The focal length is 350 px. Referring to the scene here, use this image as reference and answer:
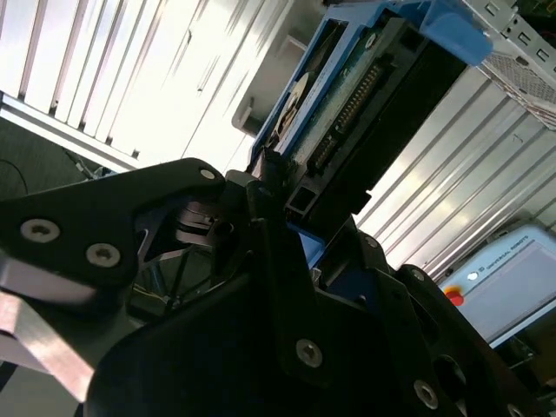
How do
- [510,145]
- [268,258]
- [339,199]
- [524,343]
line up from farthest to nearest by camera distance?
1. [524,343]
2. [510,145]
3. [339,199]
4. [268,258]

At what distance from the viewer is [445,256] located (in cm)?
60.8

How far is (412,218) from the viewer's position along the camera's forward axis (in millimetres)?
565

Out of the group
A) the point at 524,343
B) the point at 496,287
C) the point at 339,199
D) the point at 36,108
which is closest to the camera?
the point at 339,199

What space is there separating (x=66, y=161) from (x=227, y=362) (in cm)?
161.1

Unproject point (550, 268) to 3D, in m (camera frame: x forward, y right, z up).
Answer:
(0.595, 0.479, -0.110)

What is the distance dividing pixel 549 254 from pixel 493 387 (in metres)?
0.636

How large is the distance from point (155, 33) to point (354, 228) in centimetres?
40.2

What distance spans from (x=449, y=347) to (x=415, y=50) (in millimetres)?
87

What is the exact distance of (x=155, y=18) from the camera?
41.0cm

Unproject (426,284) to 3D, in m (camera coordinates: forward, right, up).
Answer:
(0.120, 0.053, -0.028)

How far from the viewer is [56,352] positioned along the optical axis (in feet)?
0.214

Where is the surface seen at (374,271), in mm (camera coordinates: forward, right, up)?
(106, 30, -20)

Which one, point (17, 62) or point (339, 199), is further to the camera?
point (17, 62)

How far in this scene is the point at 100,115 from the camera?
1.549ft

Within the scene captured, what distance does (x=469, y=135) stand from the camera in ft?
1.606

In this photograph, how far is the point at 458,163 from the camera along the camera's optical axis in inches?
20.19

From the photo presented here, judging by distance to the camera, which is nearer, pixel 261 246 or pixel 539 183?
pixel 261 246

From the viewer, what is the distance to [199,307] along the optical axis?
0.242ft

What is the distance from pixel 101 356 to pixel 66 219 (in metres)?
0.030

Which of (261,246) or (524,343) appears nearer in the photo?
(261,246)

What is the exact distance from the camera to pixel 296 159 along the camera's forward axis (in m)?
0.137

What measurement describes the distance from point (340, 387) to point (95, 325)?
0.169 ft
